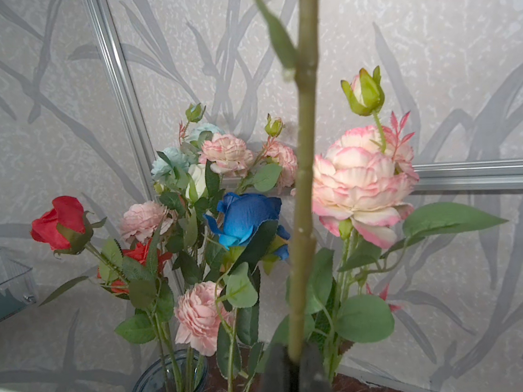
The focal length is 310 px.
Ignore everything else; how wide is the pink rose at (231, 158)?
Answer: 7.0 cm
